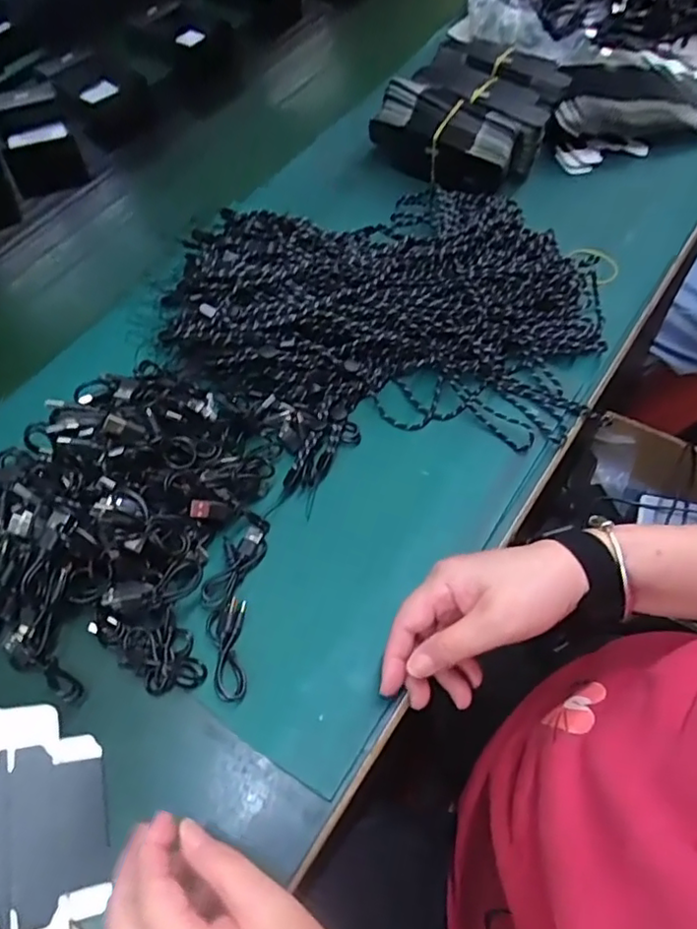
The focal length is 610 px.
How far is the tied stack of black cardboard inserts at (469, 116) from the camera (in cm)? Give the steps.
Opposite edges: (391, 80), (540, 146)
True size ~ 17.9 cm
Size in the image = sqrt((540 - 391)**2 + (146 - 80)**2) = 163 px
Distance = focal length * true size / size in the image = 610 * 17.9 / 163 = 67.0 cm
